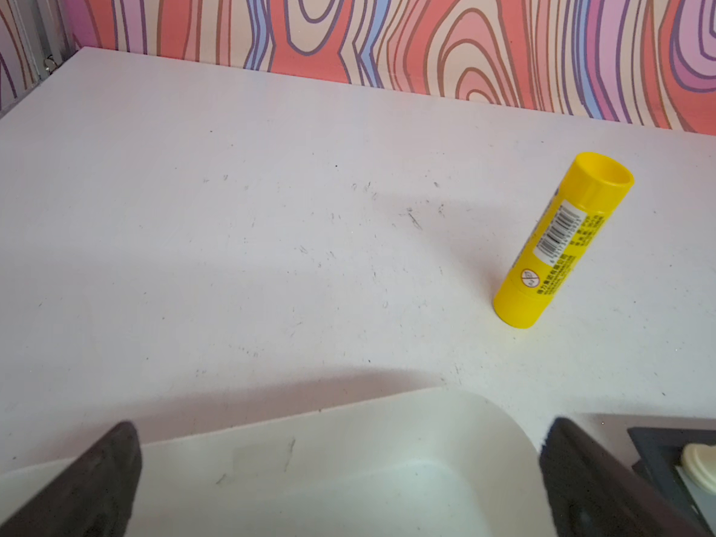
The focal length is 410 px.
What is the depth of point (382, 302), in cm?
23.3
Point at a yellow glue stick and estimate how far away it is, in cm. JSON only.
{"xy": [598, 180], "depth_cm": 17.5}
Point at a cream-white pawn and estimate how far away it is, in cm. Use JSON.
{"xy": [715, 465], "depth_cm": 15.8}
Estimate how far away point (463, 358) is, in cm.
21.4
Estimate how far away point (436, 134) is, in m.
0.392
